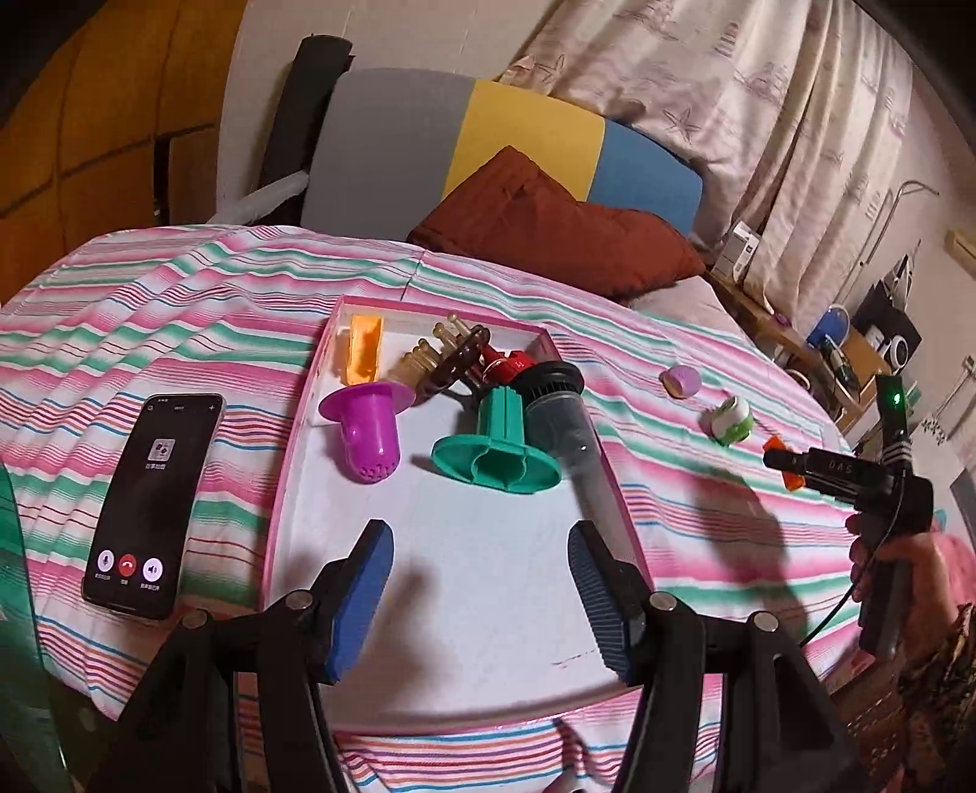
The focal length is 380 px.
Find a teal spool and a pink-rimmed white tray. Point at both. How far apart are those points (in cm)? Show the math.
Teal spool: at (496, 451), depth ≈ 21.4 cm
Pink-rimmed white tray: at (488, 597), depth ≈ 17.5 cm
Gap across the image ≈ 7.2 cm
Depth gap = 21.4 − 17.5 = 3.9 cm
Total distance = √(gap across the image² + depth gap²) = √(7.2² + 3.9²) = 8.2 cm
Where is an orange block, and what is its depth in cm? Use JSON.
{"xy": [363, 343], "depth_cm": 27.2}
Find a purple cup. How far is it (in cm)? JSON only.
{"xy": [365, 427], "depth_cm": 18.8}
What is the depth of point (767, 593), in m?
0.218
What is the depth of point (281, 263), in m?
0.357
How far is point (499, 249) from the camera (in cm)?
53.8
